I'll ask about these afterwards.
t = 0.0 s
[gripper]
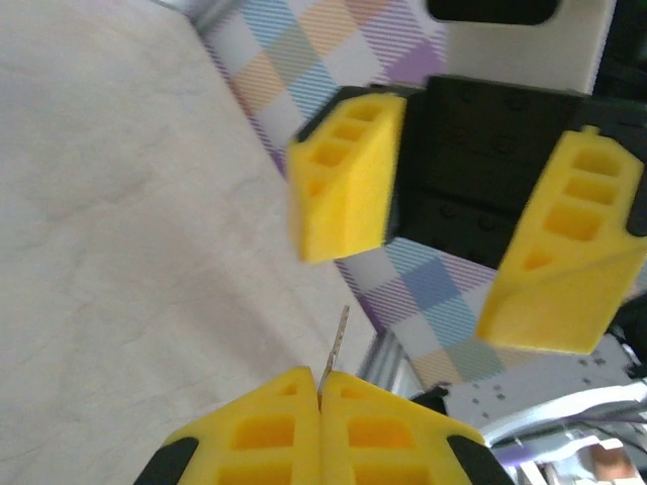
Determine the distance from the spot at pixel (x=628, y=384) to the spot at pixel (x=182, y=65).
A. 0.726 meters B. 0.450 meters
A
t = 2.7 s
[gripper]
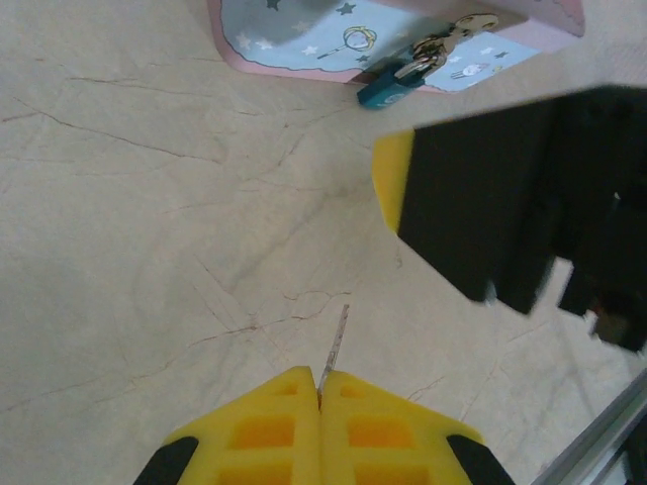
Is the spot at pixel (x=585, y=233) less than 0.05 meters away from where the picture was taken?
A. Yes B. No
B
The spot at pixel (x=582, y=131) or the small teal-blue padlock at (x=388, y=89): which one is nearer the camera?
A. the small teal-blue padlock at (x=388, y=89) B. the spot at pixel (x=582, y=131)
B
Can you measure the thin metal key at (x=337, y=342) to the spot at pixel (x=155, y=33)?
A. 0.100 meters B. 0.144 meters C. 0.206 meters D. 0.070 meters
B
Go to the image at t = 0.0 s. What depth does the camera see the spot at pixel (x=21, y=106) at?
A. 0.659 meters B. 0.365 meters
B
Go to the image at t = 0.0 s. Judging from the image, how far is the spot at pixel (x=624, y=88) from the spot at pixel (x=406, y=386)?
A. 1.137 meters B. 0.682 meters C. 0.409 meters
B
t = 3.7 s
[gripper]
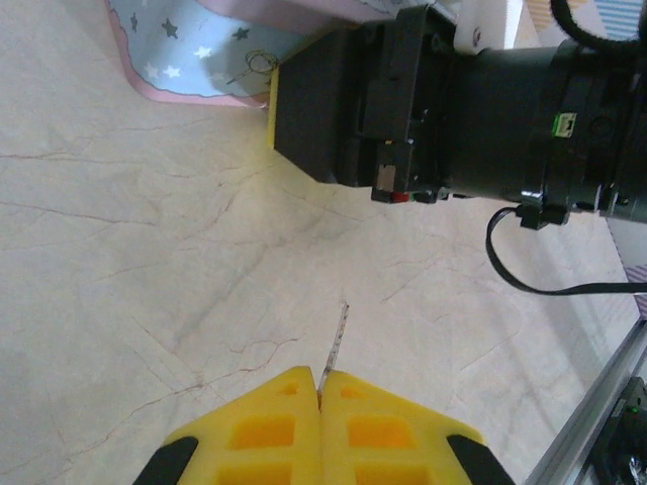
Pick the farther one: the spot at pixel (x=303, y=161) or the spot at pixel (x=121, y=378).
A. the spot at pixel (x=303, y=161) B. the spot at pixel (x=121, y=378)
A
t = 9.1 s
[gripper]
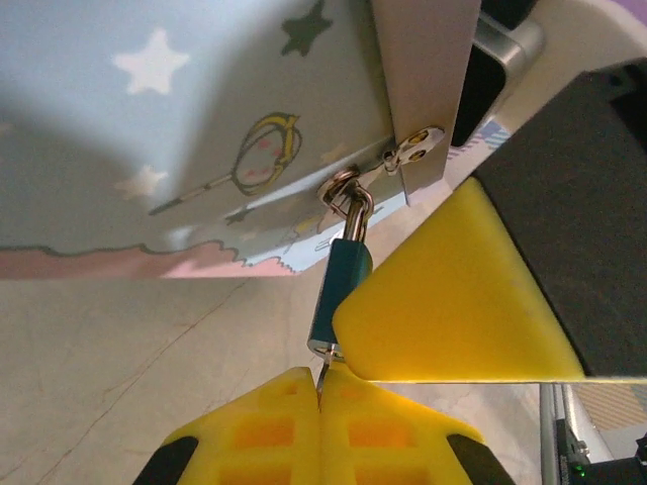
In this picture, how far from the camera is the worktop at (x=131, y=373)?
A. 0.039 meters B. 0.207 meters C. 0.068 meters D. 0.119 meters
D
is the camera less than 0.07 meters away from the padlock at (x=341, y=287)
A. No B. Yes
A
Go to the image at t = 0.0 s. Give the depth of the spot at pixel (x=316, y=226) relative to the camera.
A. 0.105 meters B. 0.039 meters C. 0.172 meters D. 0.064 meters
A
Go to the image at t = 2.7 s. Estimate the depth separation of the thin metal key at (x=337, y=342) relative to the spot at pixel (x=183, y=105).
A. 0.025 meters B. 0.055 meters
A
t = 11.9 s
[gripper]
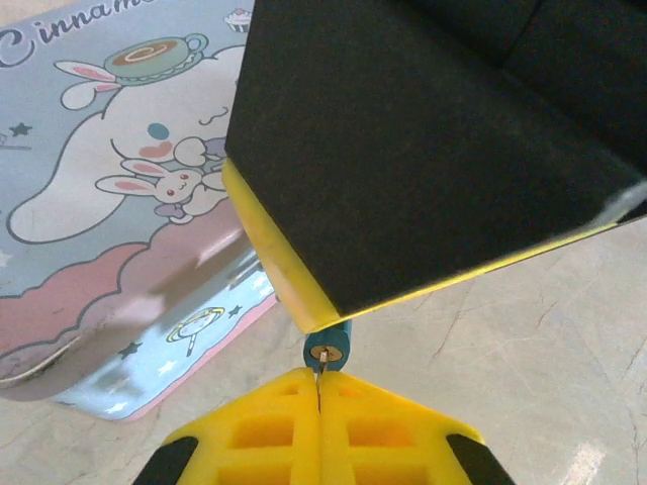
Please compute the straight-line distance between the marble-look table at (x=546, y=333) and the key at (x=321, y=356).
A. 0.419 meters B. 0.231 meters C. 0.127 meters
C
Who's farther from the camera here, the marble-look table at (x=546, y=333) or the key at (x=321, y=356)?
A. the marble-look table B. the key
A
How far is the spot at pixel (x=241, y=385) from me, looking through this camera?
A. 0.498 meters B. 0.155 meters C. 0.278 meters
B
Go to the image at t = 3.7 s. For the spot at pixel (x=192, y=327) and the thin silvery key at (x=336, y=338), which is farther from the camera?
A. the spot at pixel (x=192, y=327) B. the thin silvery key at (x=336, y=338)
B
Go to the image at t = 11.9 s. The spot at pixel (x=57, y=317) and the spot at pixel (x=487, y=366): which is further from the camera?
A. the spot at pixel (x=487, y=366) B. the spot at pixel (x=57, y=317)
A
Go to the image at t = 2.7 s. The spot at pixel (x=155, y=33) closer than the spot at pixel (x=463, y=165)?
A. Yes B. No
B
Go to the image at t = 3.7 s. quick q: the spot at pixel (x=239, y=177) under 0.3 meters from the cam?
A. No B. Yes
B
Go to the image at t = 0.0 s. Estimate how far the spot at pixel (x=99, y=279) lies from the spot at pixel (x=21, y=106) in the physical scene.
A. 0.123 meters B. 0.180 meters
B
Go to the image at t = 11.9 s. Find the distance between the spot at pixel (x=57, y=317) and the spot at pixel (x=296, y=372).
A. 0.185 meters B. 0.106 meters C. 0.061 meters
C
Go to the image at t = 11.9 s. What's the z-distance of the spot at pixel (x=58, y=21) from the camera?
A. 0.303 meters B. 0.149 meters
B
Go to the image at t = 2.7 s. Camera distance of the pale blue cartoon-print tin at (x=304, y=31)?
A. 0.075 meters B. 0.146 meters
B
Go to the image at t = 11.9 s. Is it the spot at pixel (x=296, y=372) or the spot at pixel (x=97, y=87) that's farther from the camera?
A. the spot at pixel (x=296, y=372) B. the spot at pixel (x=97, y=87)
B
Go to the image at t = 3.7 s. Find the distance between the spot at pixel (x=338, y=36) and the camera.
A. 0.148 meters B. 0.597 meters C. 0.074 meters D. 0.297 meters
A
